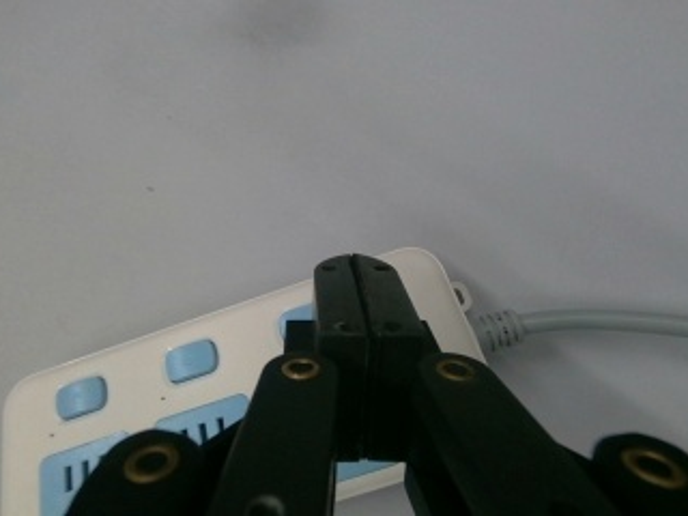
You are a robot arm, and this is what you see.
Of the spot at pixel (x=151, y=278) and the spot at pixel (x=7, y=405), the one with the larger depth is the spot at pixel (x=151, y=278).
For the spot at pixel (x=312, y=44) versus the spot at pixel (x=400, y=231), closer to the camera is the spot at pixel (x=400, y=231).
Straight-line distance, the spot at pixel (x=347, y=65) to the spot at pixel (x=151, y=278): one hundred forty-three millimetres.
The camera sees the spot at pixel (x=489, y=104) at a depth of two hundred eighteen millimetres.
